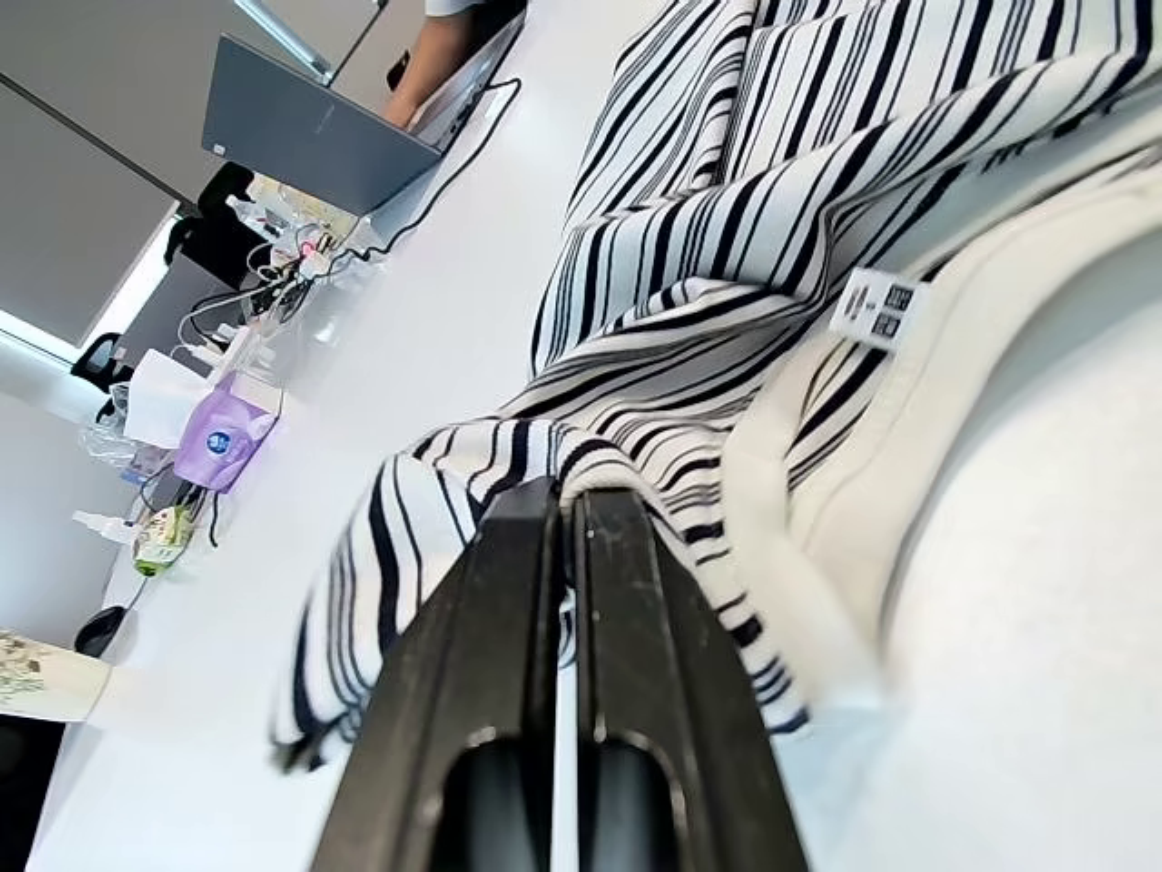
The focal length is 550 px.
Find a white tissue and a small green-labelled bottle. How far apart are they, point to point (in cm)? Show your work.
White tissue: pixel (169, 389), depth ≈ 65.9 cm
Small green-labelled bottle: pixel (166, 535), depth ≈ 68.5 cm
Difference in the image plane ≈ 17.9 cm
Depth difference = 68.5 - 65.9 = 2.6 cm
Straight-line distance = sqrt(difference in the image plane^2 + depth difference^2) = sqrt(17.9^2 + 2.6^2) = 18.1 cm
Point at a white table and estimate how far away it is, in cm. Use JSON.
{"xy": [456, 347], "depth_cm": 37.8}
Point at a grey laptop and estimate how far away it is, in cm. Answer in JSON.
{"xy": [318, 144], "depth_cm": 74.4}
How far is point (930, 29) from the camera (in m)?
0.15
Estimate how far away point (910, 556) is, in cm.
11.6
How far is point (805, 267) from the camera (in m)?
0.13
